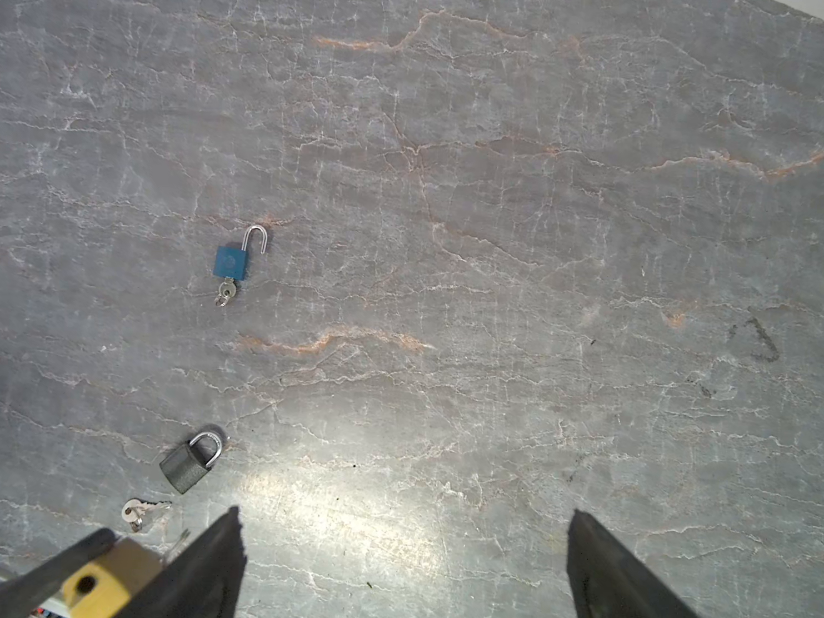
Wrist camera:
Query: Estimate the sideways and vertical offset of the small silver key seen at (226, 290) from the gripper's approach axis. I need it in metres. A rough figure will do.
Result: left by 0.15 metres, down by 0.04 metres
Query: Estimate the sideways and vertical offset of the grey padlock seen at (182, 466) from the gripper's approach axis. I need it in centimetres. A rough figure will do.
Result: left by 18 centimetres, down by 16 centimetres
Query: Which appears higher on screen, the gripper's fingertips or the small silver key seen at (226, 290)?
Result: the small silver key seen at (226, 290)
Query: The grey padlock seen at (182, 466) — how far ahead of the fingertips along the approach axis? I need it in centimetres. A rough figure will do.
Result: 17 centimetres
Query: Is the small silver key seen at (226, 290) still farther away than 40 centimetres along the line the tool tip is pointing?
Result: nope
